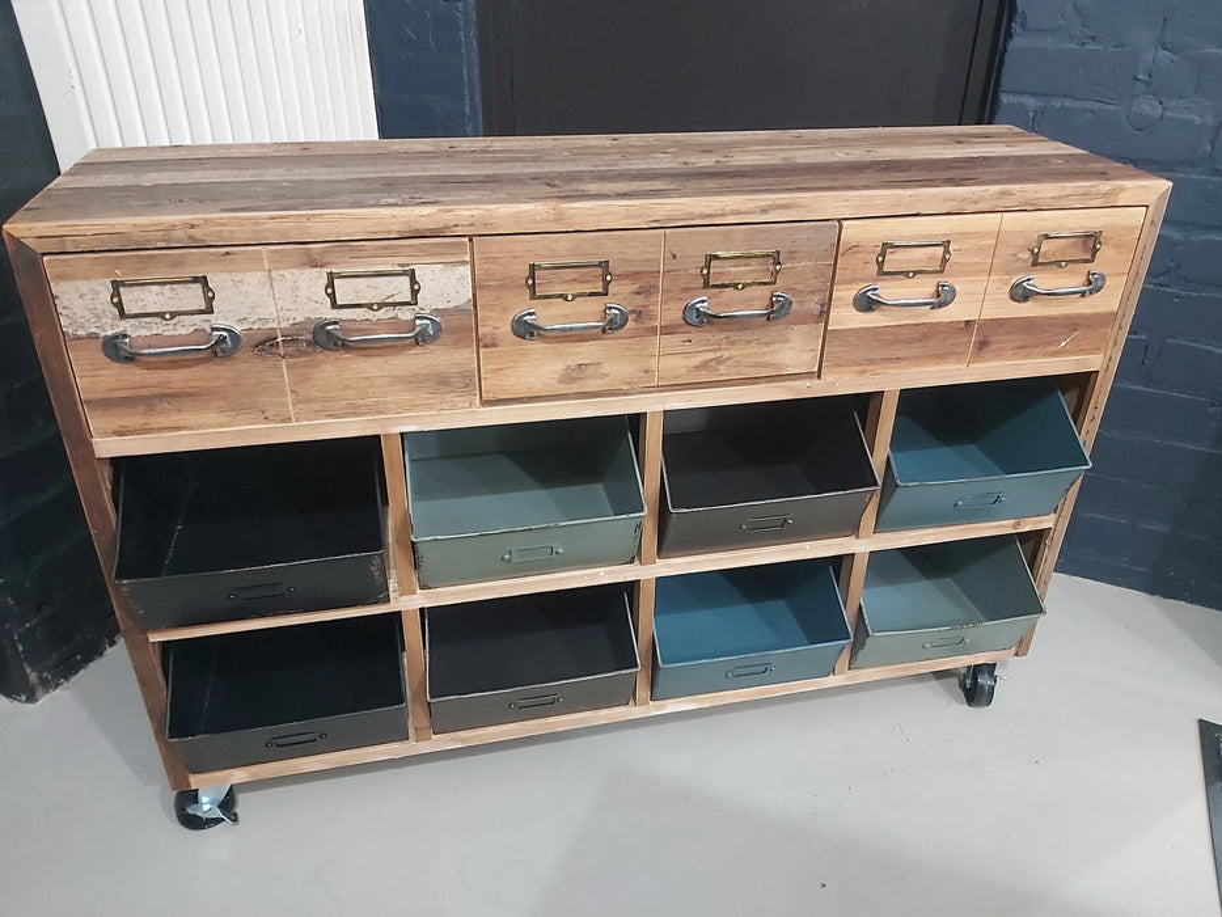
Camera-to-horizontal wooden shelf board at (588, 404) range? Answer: 164 cm
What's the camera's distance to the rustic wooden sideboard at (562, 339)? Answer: 159 cm
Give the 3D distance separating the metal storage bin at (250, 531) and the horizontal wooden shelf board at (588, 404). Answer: 50 cm
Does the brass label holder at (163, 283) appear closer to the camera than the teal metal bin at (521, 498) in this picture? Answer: yes
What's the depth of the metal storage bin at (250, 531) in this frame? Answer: 179 cm
